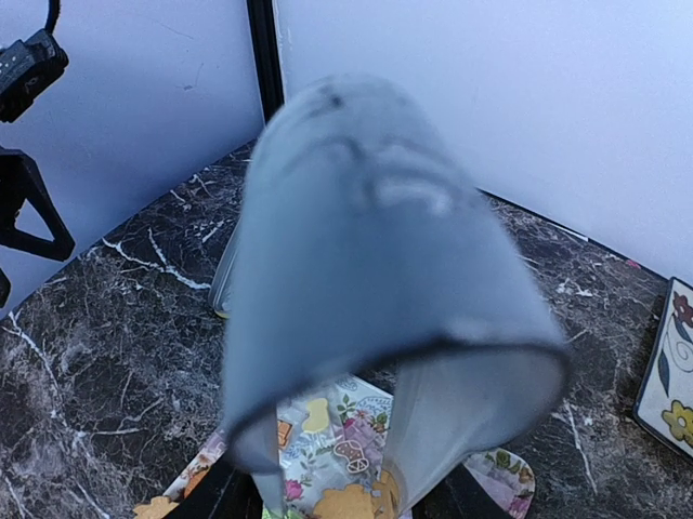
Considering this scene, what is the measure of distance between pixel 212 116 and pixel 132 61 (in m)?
0.169

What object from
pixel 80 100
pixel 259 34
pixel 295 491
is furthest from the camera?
pixel 259 34

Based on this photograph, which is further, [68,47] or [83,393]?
[68,47]

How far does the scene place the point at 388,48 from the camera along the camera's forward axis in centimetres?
43.2

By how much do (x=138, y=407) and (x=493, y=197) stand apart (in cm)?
46.2

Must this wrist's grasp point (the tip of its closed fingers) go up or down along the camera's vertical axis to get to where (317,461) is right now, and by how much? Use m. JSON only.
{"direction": "down", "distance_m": 0.088}

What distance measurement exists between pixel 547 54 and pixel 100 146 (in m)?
0.554

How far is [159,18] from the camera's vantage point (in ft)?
1.279

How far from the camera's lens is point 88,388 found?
27.4 centimetres

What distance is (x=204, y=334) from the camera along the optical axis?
0.316 m

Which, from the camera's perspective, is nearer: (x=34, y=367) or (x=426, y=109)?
(x=34, y=367)

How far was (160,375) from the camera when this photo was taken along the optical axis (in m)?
0.287

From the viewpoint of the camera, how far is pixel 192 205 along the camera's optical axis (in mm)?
452

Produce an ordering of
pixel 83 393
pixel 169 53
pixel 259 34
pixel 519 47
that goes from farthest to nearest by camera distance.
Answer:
pixel 259 34
pixel 169 53
pixel 519 47
pixel 83 393

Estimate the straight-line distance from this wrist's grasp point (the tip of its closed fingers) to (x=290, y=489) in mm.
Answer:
165

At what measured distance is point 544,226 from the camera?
396 mm

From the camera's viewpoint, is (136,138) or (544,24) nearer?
(544,24)

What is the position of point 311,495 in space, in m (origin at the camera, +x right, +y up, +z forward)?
(-0.017, -0.158, 0.215)

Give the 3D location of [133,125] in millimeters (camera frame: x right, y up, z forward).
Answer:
(-279, 186, 437)

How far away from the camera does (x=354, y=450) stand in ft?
0.779

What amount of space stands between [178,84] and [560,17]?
19.58 inches

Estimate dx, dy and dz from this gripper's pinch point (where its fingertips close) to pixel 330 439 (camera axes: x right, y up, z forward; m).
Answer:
(-0.004, -0.075, 0.149)

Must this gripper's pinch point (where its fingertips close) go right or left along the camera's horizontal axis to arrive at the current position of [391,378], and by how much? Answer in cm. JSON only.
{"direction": "right", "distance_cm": 4.3}

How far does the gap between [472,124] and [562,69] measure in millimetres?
139

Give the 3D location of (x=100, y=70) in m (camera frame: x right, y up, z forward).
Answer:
(-0.299, 0.240, 0.361)

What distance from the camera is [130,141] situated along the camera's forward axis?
1.452 ft

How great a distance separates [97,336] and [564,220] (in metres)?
0.557
